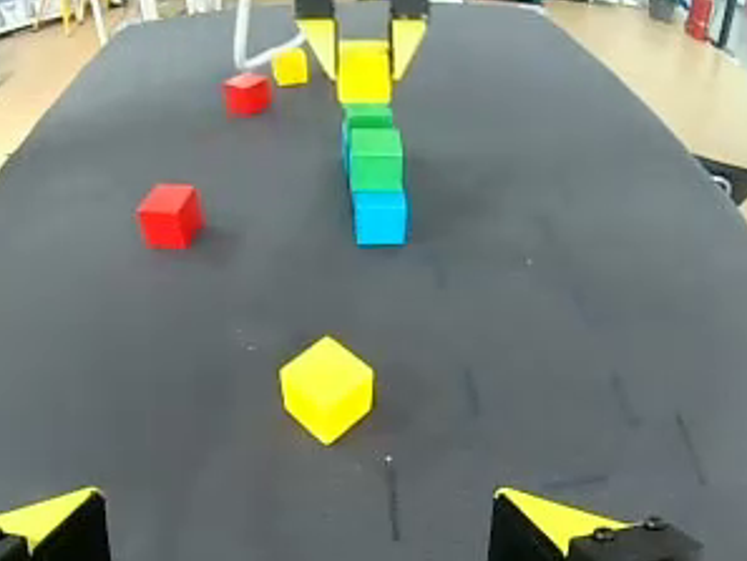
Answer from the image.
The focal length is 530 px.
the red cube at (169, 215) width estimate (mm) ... 41
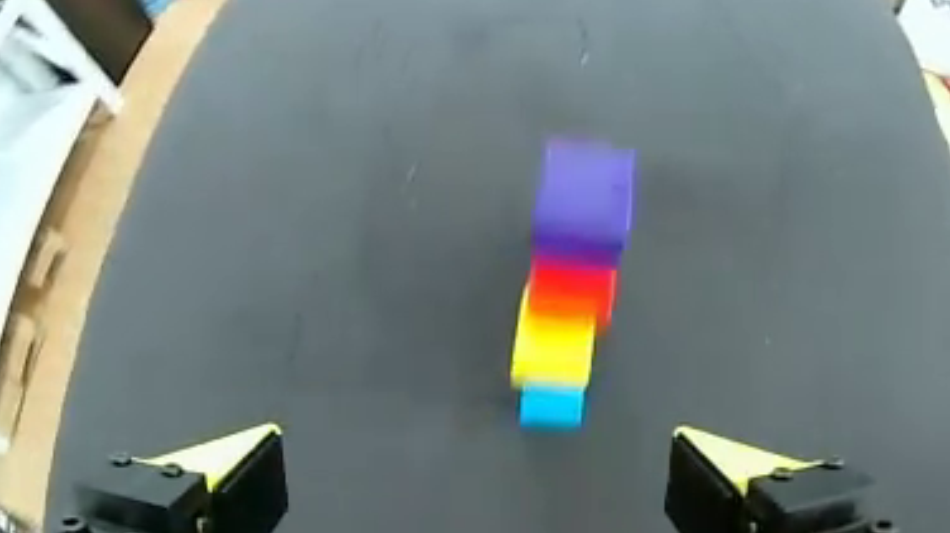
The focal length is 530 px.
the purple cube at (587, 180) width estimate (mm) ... 34
